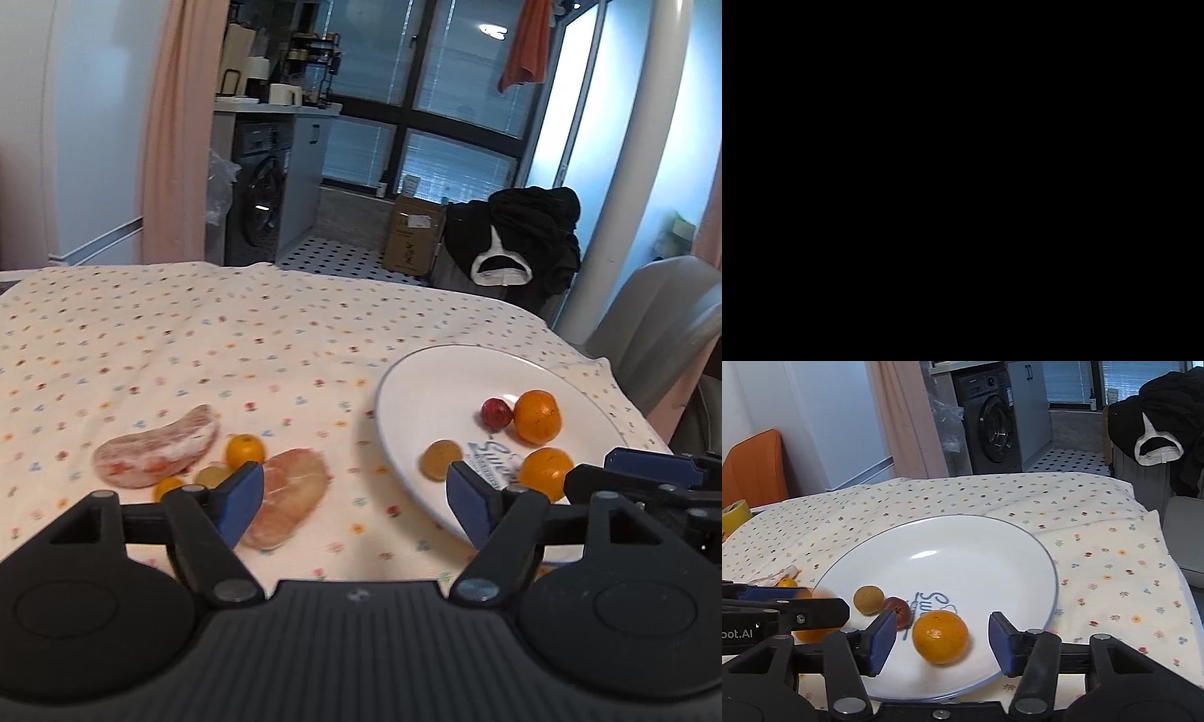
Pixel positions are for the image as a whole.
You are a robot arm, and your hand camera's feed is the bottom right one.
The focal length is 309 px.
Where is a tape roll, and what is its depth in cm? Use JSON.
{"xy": [735, 515], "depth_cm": 55.0}
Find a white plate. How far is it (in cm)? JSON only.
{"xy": [973, 556], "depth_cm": 28.8}
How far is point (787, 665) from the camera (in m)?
0.069
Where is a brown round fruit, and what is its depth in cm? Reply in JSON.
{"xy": [868, 599], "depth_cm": 25.6}
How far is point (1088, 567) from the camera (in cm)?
25.5
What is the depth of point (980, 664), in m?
0.195
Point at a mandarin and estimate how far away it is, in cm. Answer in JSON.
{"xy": [941, 637], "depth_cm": 19.6}
